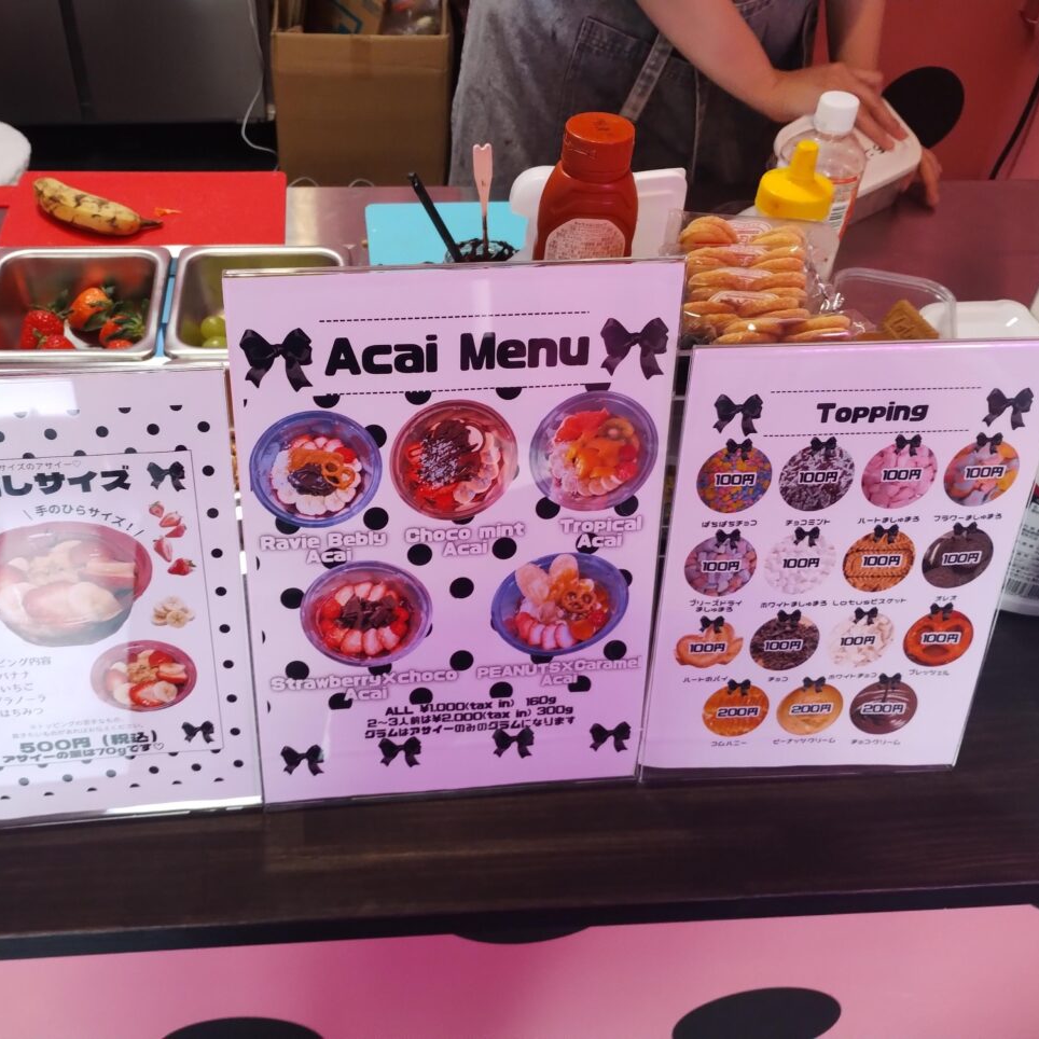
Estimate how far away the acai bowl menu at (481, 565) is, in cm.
56.4
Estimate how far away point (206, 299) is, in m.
0.951
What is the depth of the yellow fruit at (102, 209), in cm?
109.2
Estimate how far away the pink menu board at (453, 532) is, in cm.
56.4
